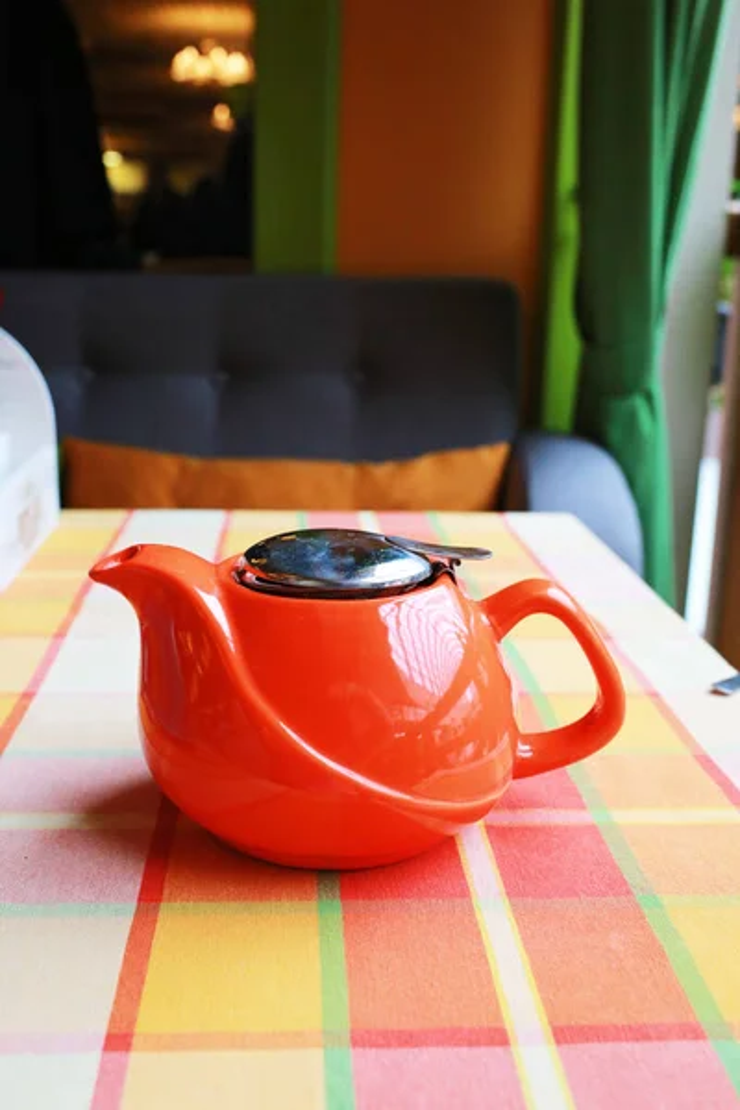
[request] need width of the teapot handle at (598,659)
[reply] 5.3cm
[request] From where the camera stands, is the chrome teapot lid at (345,563) or the sofa cushion at (280,481) closer?
[reply] The chrome teapot lid
[request] How long is the teapot handle at (598,659) please?
[reply] 7.9cm
[request] How far is the teapot handle at (598,659) from me, looking through this camera?
[reply] 69.6cm
[request] The orange ceramic teapot at (339,692) is how far from the camera?
[reply] 64.1cm
[request] Compare the sofa cushion at (280,481) with the chrome teapot lid at (345,563) and say which is bigger.
[reply] The sofa cushion
[request] Using depth, how far is the chrome teapot lid at (345,563) from the orange ceramic teapot at (339,692)?
[reply] 6.0cm
